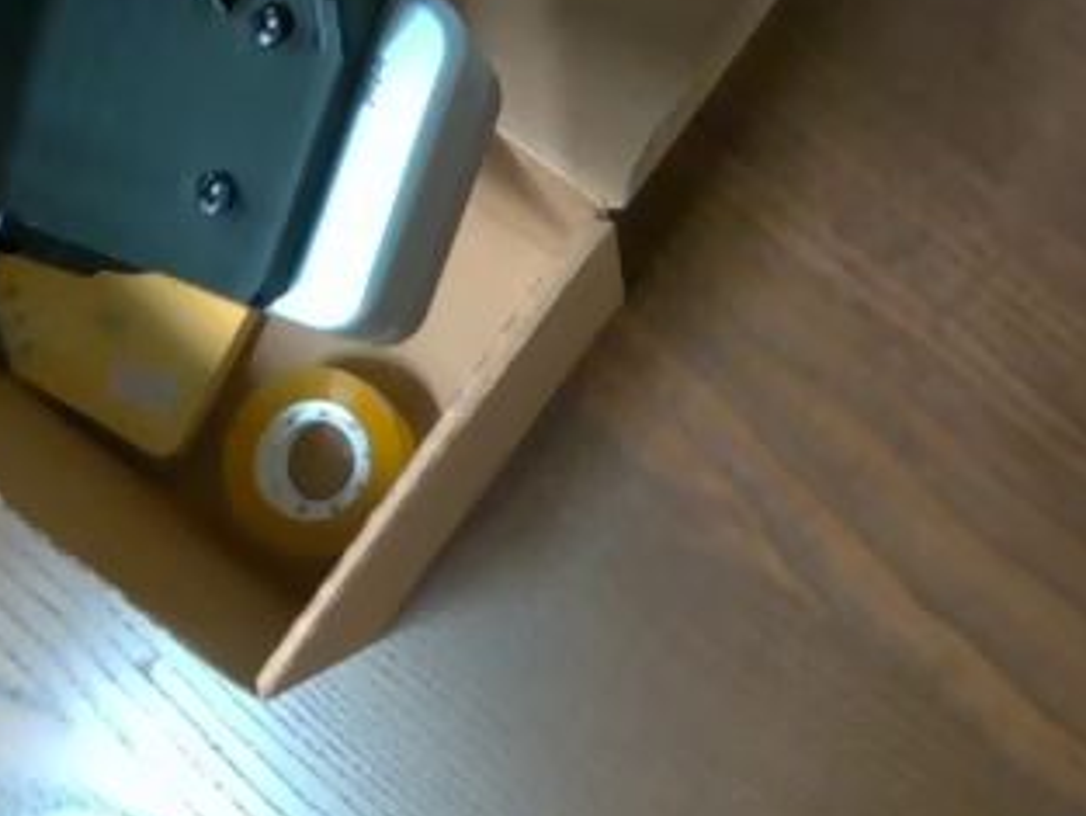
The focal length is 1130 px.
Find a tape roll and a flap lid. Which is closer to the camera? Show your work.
Tape roll: pixel (307, 515), depth ≈ 33.8 cm
Flap lid: pixel (615, 26), depth ≈ 23.3 cm
Compare the depths: 23.3 < 33.8
Answer: flap lid
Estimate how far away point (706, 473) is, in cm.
33.8
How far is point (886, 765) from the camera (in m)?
0.34
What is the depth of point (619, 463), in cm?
34.2
